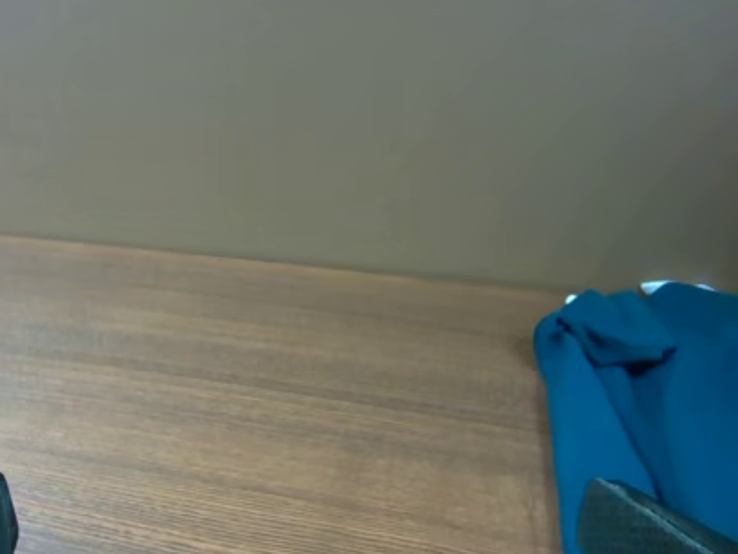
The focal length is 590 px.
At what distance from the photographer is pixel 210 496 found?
0.329 m

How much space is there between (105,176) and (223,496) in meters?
0.421

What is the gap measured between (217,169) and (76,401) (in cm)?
29.1

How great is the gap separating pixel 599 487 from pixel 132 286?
1.775ft

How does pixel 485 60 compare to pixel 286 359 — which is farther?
pixel 485 60

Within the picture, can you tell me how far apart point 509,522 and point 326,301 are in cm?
28.4

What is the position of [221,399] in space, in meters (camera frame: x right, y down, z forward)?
(-0.107, 0.088, 0.413)

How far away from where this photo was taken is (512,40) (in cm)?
52.9

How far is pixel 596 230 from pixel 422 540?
0.388 metres

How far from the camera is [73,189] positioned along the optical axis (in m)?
0.624

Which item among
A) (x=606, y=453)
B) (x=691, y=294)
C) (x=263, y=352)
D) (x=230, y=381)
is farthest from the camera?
(x=691, y=294)

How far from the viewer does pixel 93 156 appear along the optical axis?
0.605 meters

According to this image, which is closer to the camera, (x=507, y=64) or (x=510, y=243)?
(x=507, y=64)

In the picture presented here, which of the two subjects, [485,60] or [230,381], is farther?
[485,60]

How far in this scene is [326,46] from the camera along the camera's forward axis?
542 mm

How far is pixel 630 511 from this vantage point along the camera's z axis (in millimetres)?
85

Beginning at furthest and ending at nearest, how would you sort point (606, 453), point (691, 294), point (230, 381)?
point (691, 294)
point (230, 381)
point (606, 453)

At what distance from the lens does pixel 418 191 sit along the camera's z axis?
1.952 ft

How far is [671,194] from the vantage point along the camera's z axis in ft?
1.898

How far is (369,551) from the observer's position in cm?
30.8

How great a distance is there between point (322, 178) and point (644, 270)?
0.335 metres

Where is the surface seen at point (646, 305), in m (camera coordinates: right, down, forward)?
(0.247, 0.026, 0.551)

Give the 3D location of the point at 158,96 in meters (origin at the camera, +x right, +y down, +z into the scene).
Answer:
(-0.212, -0.181, 0.573)
